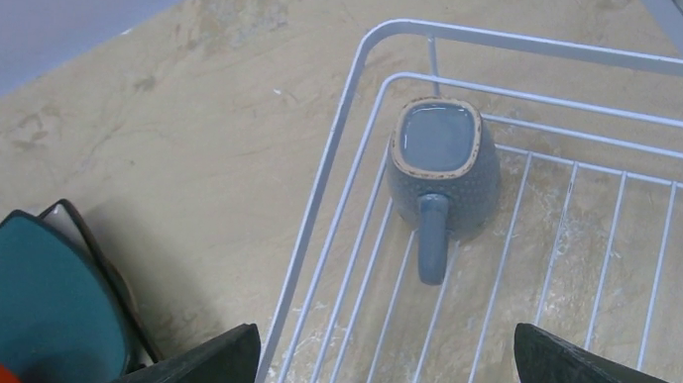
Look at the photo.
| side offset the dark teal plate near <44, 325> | Left: 24.5 centimetres. |
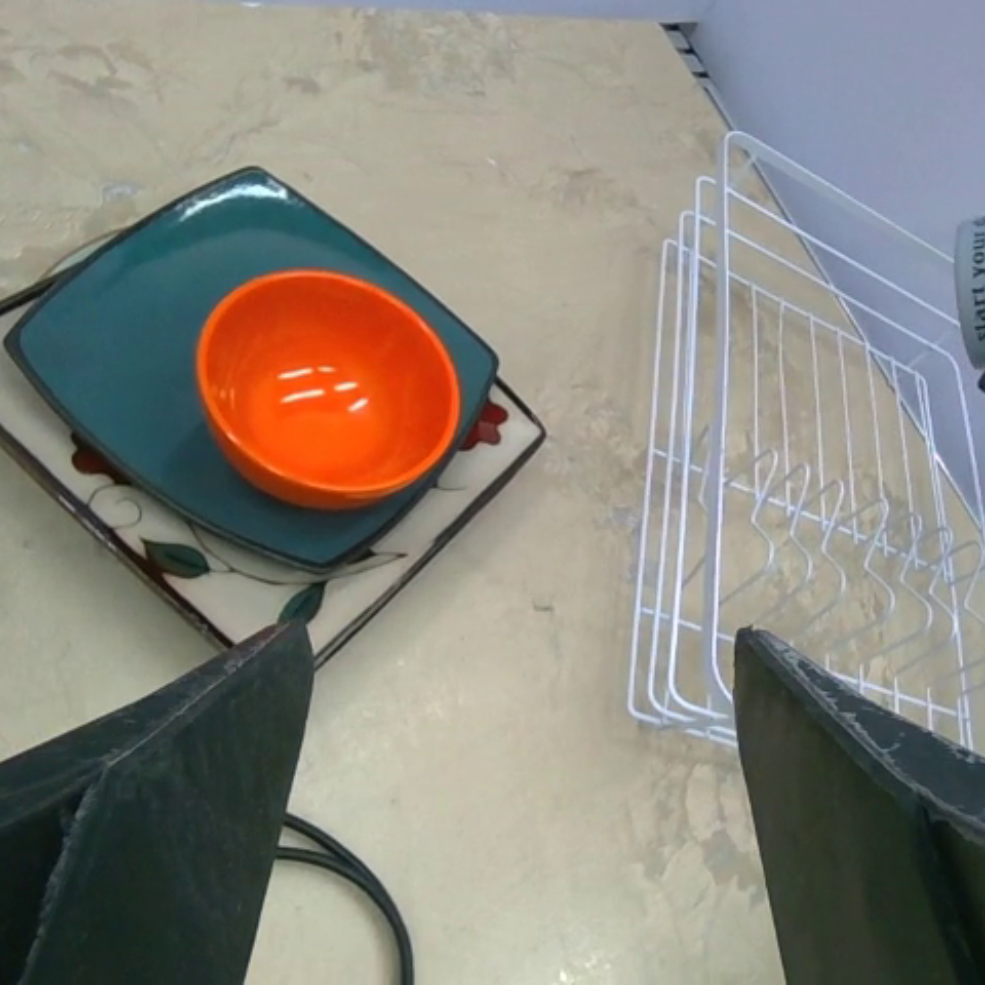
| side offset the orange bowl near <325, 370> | Left: 10.2 centimetres. |
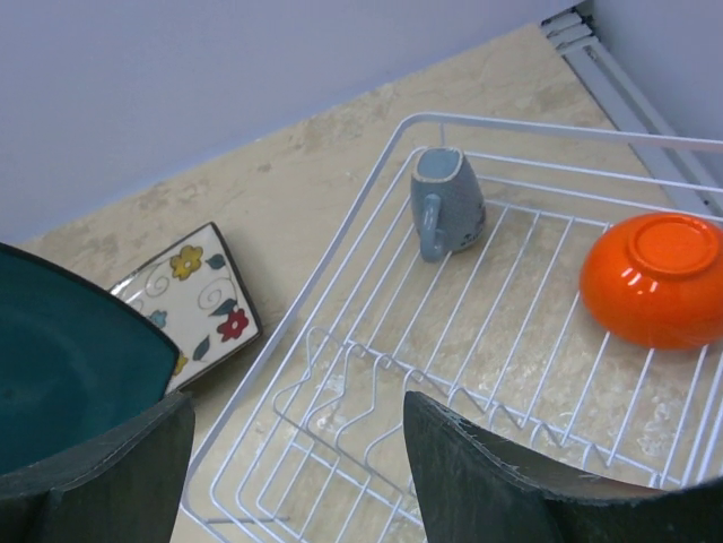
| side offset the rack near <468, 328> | Right: 16.2 centimetres. |
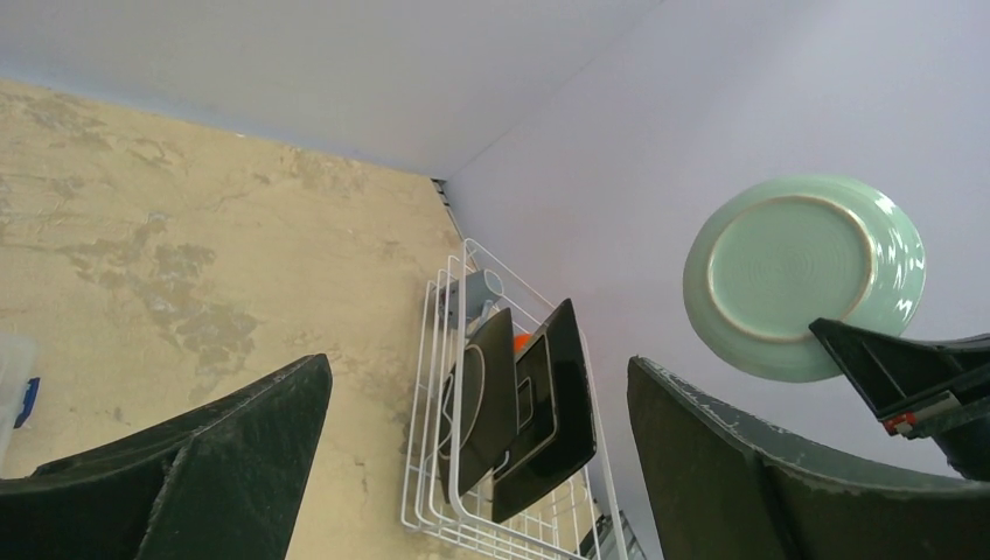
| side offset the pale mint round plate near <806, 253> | Right: 27.1 centimetres. |
